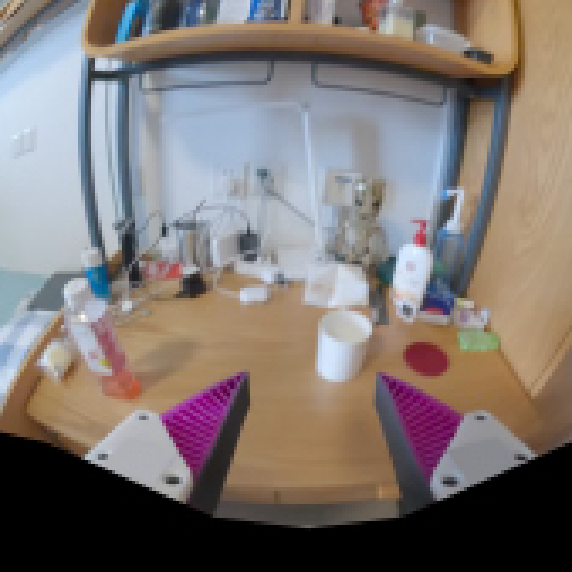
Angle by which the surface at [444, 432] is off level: 31 degrees
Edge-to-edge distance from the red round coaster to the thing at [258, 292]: 28.7 centimetres
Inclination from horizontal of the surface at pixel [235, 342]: 0 degrees
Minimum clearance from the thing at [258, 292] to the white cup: 17.9 centimetres
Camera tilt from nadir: 57 degrees
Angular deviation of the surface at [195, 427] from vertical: 65 degrees
